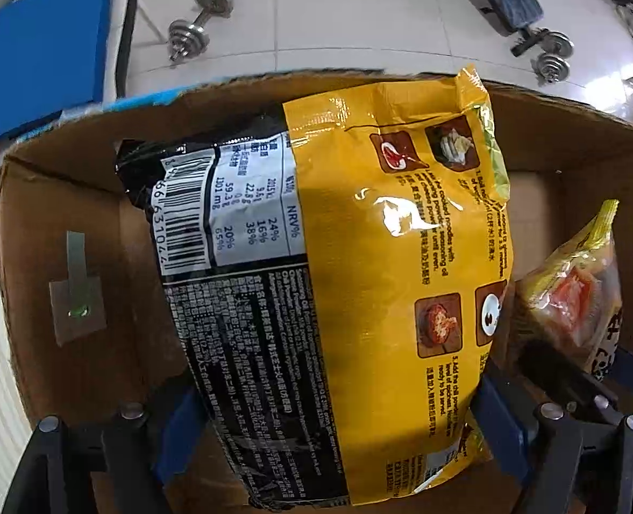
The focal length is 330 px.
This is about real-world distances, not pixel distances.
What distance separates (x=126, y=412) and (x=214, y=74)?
1.020 meters

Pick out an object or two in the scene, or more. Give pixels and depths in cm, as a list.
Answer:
- silver dumbbell [201, 21]: 82.2 cm
- open brown cardboard box [69, 220]: 12.4 cm
- large yellow-and-black plastic noodle packet [338, 274]: 7.5 cm

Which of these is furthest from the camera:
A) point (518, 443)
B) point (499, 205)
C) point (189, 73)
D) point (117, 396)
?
point (189, 73)

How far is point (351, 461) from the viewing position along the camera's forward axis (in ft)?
0.283

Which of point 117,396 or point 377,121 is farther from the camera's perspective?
point 117,396

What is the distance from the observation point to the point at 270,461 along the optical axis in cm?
8.7

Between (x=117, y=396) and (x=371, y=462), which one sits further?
(x=117, y=396)

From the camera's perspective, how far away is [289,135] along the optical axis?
8.0 cm

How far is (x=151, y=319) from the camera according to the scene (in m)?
0.183

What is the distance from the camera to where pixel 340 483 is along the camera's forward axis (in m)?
0.089

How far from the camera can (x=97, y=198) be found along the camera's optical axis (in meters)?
0.148

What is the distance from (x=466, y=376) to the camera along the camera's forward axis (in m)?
0.083

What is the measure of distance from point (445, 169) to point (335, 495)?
10.8cm

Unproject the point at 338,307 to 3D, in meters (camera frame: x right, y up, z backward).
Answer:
(0.005, -0.012, -0.076)

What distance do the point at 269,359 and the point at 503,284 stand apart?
0.066 meters

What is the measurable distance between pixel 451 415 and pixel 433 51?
114.6cm

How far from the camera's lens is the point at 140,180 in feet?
0.266

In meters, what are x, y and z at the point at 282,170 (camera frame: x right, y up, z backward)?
(-0.008, 0.020, -0.075)
